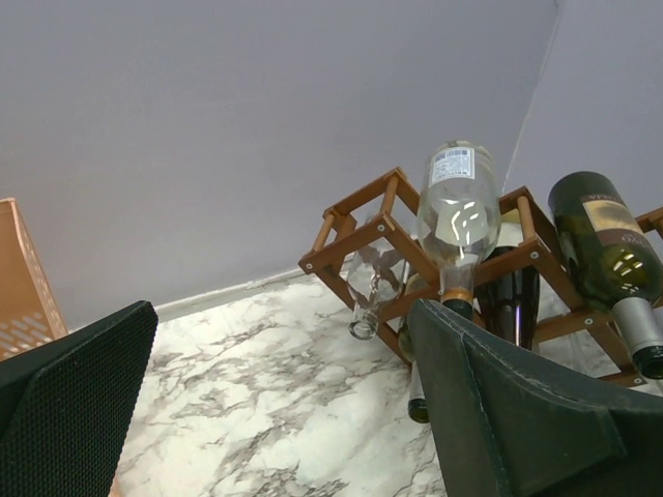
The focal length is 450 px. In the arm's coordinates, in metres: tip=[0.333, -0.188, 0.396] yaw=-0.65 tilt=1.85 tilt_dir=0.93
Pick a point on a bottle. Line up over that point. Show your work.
Bottle: pixel (614, 266)
Going straight down, the gripper lands: below the picture
Error right in the picture ~ 0.300 m
Error up in the picture ~ 0.213 m
Picture right, in the arm's axes = (cos(yaw), sin(yaw)) = (cos(-0.65), sin(-0.65)) = (0.796, -0.605)
Picture up, in the arm's axes = (-sin(yaw), cos(yaw)) = (0.605, 0.796)
Move = error right * picture right + error up * picture up = 0.300 * (0.796, -0.605) + 0.213 * (0.605, 0.796) = (0.368, -0.012) m
Goal = tip + move = (0.333, -0.188) + (0.368, -0.012) = (0.701, -0.200) m
Distance to move = sqrt(0.368**2 + (-0.012)**2) = 0.368 m
Lined up already (within 0.02 m)? 0.368 >= 0.02, so no
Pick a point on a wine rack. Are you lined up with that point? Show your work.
Wine rack: pixel (539, 253)
Going straight down, the gripper lands: below the picture
Error right in the picture ~ 0.252 m
Error up in the picture ~ 0.253 m
Picture right, in the arm's axes = (cos(yaw), sin(yaw)) = (cos(-0.65), sin(-0.65)) = (0.796, -0.605)
Picture up, in the arm's axes = (-sin(yaw), cos(yaw)) = (0.605, 0.796)
Move = error right * picture right + error up * picture up = 0.252 * (0.796, -0.605) + 0.253 * (0.605, 0.796) = (0.354, 0.049) m
Goal = tip + move = (0.333, -0.188) + (0.354, 0.049) = (0.687, -0.139) m
Distance to move = sqrt(0.354**2 + 0.049**2) = 0.357 m
Lined up (within 0.02 m)? 0.357 >= 0.02, so no
